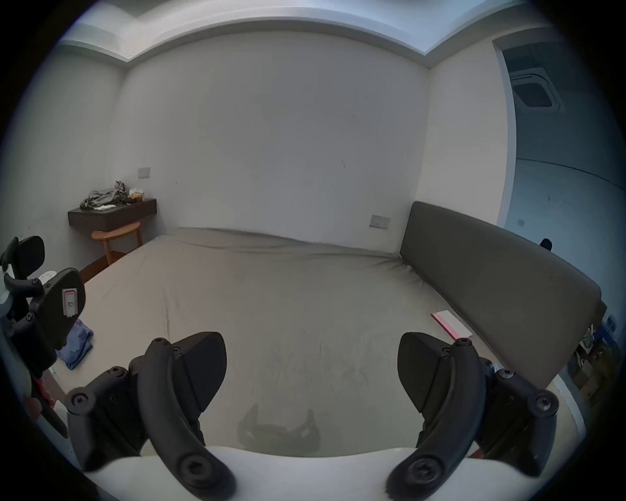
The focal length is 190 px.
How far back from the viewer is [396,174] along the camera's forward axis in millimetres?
1331

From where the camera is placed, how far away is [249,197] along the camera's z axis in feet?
4.398

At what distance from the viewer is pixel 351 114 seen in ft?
3.744

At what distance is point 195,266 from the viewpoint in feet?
2.809

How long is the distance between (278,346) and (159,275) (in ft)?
2.301

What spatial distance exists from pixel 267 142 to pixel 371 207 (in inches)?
37.61

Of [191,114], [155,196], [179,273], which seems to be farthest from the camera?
[155,196]

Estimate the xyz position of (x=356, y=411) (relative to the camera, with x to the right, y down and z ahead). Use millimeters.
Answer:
(110, 411, 350)

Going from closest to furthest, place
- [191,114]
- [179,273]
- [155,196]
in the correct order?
[179,273]
[191,114]
[155,196]

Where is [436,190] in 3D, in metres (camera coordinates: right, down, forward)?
(0.917, -0.449, 1.139)

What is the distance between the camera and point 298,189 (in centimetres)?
134.5

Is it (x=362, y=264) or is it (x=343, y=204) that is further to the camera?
(x=343, y=204)

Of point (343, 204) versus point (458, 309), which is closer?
point (458, 309)

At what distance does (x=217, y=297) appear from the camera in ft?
2.247

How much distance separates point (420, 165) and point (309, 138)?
95.0 cm

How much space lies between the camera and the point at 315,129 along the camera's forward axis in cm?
118.0

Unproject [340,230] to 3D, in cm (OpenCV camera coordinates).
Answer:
(22.1, -16.7, 148.0)

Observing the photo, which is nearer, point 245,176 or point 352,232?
point 245,176

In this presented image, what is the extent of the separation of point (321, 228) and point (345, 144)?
0.683m

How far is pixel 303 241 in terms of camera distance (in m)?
1.467

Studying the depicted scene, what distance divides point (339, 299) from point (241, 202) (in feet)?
3.448

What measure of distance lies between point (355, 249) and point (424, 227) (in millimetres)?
582

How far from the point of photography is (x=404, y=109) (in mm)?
1116
